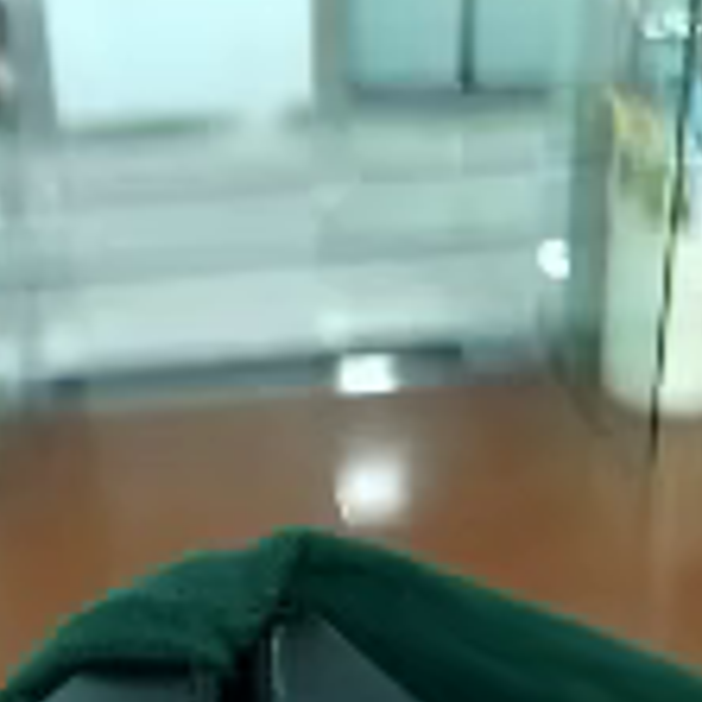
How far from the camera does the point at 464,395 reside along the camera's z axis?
156.3 cm

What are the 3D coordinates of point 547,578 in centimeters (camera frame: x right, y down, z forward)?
(16.2, 18.9, 126.3)

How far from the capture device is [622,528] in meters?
1.33

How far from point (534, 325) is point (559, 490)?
0.28 metres

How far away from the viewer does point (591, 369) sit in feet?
5.24

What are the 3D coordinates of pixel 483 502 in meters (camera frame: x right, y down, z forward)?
(0.119, 0.137, 1.374)

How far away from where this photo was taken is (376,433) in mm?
1495

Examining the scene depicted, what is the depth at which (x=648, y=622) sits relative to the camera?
47.34 inches

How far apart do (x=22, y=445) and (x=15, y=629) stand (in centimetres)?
31.1

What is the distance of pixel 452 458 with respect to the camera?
1.45m

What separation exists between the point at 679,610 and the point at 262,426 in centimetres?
47.2

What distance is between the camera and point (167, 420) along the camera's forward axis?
1.52 metres

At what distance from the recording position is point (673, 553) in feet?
4.24

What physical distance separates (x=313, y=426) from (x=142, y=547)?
25.8 cm

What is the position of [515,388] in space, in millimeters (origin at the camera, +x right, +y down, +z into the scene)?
(168, 39, 1573)

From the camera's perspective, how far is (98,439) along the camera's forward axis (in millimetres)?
1492

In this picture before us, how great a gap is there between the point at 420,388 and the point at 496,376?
3.33 inches
